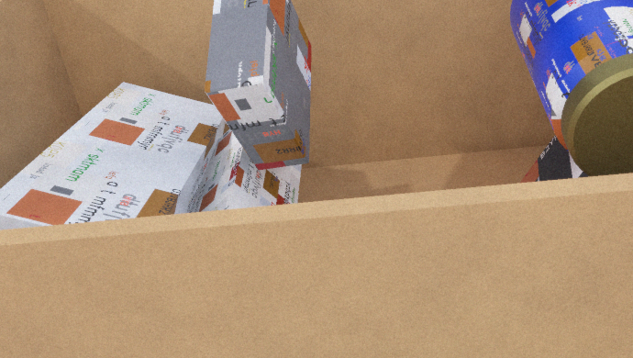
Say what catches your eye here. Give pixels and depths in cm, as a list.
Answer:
- box [260,64]: 35.8 cm
- jar [604,66]: 30.5 cm

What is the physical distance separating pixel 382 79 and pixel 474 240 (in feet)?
1.005

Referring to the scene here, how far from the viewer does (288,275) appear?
23.8cm

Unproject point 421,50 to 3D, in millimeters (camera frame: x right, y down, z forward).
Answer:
(69, -84, 510)

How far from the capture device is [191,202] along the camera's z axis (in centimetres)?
41.6

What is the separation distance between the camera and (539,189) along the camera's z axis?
22.2 centimetres

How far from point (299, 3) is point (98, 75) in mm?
148

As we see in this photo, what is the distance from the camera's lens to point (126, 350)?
0.849ft

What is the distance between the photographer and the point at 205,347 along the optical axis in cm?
25.6

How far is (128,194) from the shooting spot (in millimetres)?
346

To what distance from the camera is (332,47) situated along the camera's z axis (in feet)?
1.675

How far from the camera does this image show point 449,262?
9.14 inches

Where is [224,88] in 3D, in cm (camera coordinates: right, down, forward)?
(-4.2, -4.2, 35.8)

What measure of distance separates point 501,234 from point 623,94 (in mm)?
109

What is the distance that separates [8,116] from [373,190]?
235 mm
